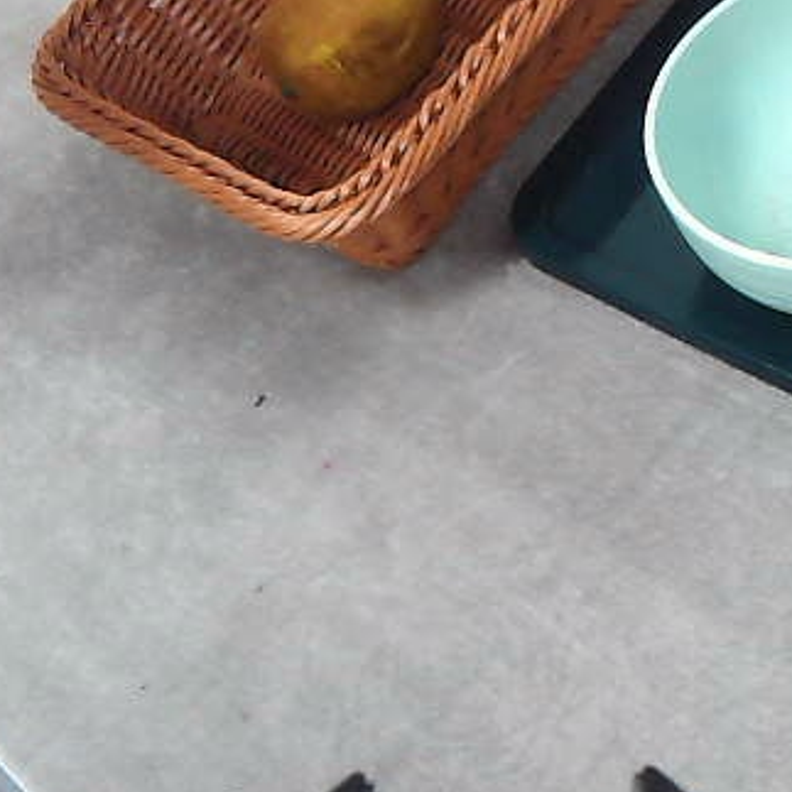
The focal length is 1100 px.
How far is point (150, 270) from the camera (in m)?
0.454
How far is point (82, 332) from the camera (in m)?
0.450
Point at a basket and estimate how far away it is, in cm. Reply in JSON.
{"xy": [408, 170], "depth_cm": 35.2}
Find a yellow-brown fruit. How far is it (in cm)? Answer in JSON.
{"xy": [349, 28], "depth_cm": 40.5}
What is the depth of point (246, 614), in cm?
37.0
